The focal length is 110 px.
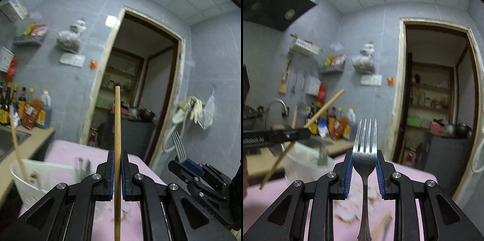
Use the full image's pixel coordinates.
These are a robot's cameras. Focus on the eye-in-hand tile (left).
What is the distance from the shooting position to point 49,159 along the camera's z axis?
1.171 ft

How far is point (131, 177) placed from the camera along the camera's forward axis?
80mm

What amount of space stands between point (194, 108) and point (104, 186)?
3.131ft

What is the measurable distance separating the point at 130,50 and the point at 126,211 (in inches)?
93.15

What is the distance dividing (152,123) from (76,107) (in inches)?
39.06

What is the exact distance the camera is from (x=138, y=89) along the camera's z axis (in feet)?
6.902

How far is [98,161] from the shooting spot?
47.0 cm

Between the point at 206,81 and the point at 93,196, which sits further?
the point at 206,81

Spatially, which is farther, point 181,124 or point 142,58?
point 142,58

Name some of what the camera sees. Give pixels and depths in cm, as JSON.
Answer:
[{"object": "wooden chopstick", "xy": [117, 141], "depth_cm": 12.7}]

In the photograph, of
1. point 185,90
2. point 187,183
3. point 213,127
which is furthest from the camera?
point 185,90

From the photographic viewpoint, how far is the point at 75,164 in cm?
39.1

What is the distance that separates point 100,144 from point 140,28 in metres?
1.913

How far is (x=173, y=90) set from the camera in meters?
1.008

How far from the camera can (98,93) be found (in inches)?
82.44

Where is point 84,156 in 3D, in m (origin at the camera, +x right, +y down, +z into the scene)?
(-0.160, 0.159, 0.476)

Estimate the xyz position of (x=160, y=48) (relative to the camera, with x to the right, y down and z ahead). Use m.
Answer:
(0.680, -1.199, 1.540)

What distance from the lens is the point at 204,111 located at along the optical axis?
0.692 meters
